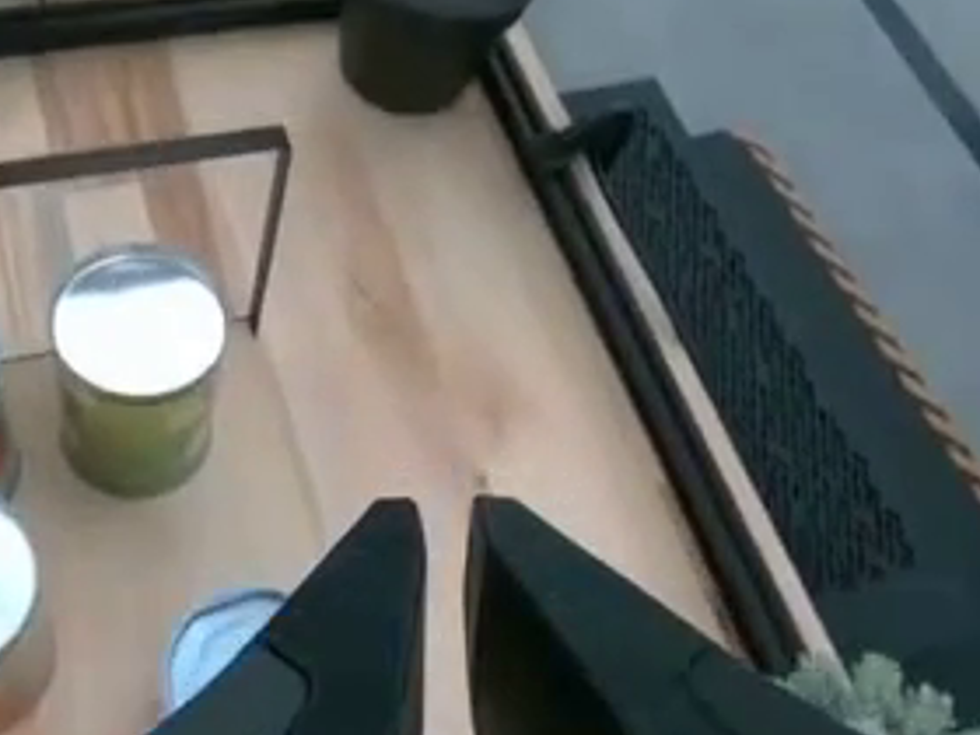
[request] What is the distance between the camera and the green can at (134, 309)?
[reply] ~43.1 cm.
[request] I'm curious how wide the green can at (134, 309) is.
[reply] ~5.8 cm.
